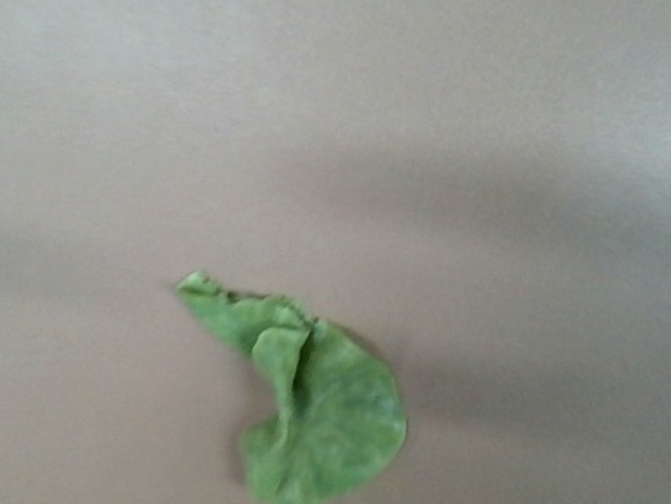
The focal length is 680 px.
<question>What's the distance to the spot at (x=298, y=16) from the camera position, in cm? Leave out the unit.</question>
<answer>32.5</answer>
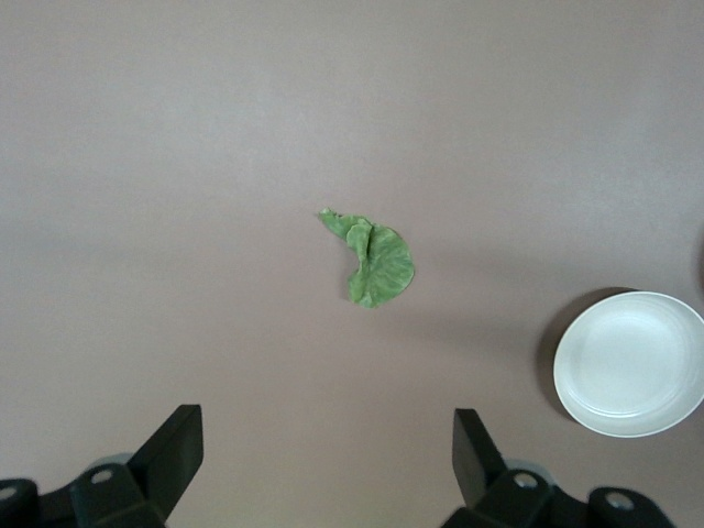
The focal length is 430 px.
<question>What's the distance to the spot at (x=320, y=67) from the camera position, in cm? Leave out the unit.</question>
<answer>52.3</answer>
